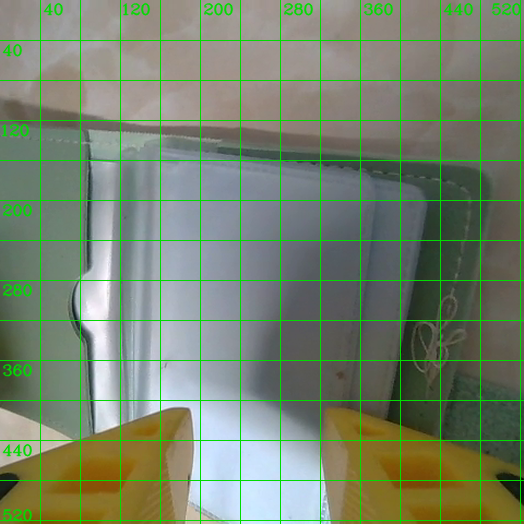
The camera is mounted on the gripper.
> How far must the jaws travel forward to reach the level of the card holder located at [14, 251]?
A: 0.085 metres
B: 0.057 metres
B
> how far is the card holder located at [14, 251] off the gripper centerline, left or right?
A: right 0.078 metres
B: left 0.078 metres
B
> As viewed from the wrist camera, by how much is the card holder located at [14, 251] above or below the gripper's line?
up 0.017 metres
